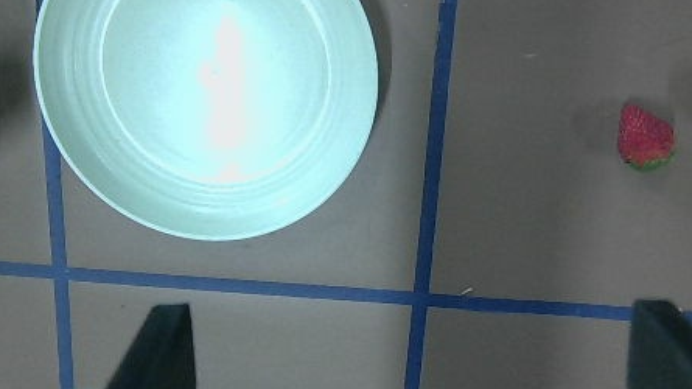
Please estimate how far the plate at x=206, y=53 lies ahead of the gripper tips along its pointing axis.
approx. 0.28 meters
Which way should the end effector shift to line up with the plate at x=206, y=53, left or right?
left
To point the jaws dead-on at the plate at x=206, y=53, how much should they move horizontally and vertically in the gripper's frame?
0.11 meters to the left, then 0.03 meters up
